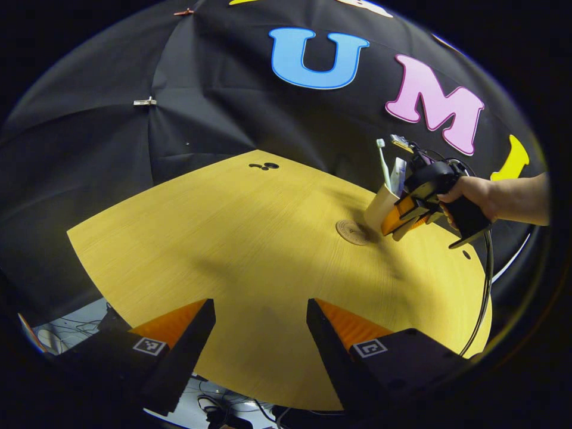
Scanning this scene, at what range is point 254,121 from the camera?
2.175 ft

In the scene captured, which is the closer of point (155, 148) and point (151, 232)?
point (151, 232)

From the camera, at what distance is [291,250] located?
331 millimetres

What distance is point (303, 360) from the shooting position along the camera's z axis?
163 mm

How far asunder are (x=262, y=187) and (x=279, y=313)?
374mm

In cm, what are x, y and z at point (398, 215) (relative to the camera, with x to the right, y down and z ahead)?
(22.3, 0.1, 32.9)

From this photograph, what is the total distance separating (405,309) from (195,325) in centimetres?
33.7

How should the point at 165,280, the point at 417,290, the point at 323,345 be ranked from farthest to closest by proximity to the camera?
the point at 417,290 > the point at 165,280 > the point at 323,345

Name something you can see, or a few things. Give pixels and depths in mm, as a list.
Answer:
- yellow wood-grain desktop [240,250]: 301 mm

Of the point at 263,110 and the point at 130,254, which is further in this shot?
the point at 263,110

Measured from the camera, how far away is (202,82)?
529 mm

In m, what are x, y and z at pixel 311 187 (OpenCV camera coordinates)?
(0.080, -0.095, 0.585)

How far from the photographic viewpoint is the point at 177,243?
0.902 ft

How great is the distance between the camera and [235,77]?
0.52m

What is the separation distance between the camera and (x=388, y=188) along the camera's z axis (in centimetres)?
35.0

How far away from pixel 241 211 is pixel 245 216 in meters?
0.02

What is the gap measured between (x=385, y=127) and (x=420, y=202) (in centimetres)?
37.7

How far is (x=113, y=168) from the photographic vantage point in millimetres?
473
